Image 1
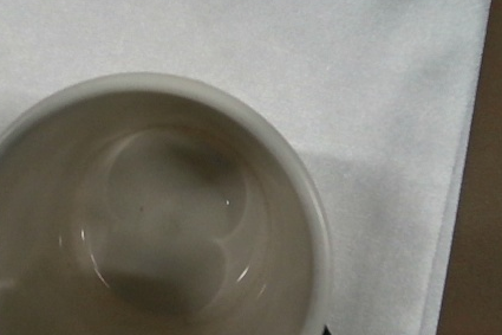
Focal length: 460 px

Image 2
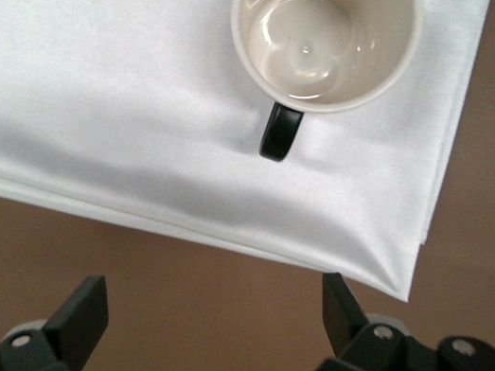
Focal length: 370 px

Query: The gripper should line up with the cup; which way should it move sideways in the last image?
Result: Right.
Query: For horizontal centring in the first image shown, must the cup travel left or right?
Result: Right.
